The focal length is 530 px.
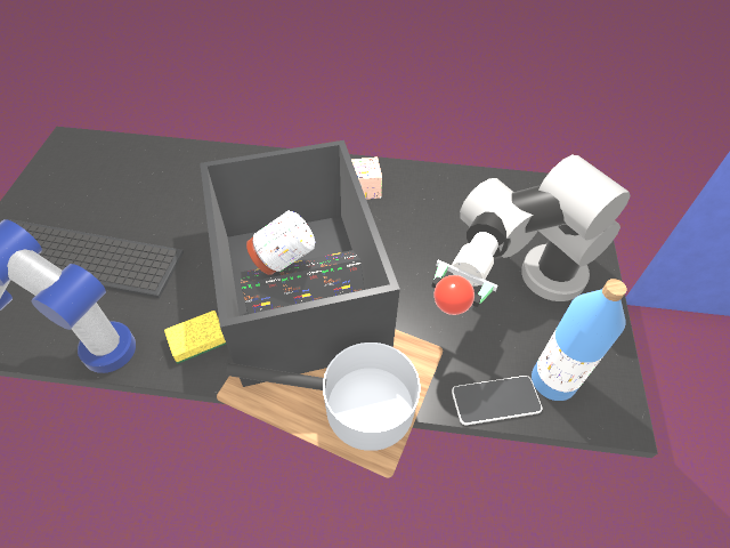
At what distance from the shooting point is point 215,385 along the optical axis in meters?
1.028

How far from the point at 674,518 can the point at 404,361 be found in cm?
127.9

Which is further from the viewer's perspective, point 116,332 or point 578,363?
point 116,332

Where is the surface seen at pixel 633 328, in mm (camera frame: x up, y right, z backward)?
(-211, 1047, -2082)

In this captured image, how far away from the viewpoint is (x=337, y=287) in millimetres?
1009

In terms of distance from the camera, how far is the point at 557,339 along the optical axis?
0.915m

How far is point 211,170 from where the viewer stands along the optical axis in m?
1.087

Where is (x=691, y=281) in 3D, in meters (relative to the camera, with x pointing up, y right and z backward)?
(-0.028, 1.214, -1.984)

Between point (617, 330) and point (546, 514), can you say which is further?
point (546, 514)

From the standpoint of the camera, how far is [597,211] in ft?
2.965

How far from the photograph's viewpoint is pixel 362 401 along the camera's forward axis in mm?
1008

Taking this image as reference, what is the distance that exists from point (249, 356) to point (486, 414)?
17.63 inches

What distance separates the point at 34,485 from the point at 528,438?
1.568m

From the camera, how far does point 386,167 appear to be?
1.409m

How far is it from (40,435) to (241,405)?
1.200m

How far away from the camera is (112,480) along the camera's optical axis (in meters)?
1.708

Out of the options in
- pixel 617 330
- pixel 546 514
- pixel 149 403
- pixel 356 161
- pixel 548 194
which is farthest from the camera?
pixel 149 403
